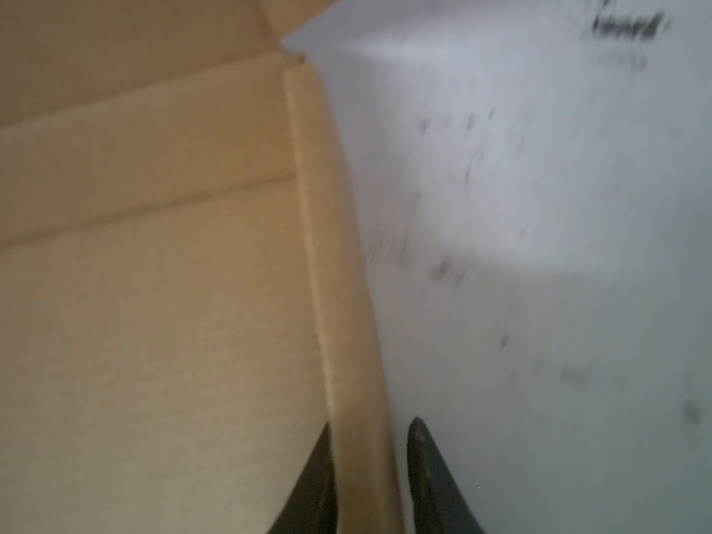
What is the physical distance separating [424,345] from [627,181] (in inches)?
3.56

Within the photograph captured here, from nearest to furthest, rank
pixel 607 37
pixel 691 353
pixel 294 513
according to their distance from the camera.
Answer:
1. pixel 294 513
2. pixel 691 353
3. pixel 607 37

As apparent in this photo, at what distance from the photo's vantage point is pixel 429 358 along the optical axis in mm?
105

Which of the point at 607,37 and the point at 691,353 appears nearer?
the point at 691,353

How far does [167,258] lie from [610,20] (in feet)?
0.627

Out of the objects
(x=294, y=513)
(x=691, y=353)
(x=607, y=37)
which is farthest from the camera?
(x=607, y=37)

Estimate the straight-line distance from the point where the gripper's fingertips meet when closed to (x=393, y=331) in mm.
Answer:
32

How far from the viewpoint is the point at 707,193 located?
0.311 ft

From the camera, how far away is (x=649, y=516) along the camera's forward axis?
0.086 m

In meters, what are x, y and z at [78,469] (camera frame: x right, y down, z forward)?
(-0.095, 0.065, 0.110)

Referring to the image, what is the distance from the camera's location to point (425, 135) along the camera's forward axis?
0.117 meters

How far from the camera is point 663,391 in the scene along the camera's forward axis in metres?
0.089

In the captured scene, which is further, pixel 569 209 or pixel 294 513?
pixel 569 209

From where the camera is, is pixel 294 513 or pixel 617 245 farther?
pixel 617 245

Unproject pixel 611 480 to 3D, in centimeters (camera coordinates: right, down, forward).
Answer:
(8.0, 6.2, 8.9)

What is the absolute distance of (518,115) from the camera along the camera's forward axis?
0.111 meters

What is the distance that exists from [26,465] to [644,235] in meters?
0.228

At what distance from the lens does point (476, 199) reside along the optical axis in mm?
109

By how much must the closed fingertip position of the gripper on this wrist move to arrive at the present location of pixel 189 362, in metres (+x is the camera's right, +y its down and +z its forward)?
(-0.064, -0.017, 0.016)

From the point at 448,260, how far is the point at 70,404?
0.144 meters

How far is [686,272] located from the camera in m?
0.093

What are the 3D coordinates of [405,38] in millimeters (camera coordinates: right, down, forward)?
(21, -90, 125)

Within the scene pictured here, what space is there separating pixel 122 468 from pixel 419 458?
0.336 ft

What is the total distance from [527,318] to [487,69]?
92 millimetres

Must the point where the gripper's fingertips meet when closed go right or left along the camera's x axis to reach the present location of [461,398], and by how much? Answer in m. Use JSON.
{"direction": "right", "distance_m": 0.031}

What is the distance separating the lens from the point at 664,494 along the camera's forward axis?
86mm

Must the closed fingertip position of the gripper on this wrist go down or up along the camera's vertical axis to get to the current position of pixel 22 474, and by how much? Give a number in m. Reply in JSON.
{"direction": "down", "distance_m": 0.019}
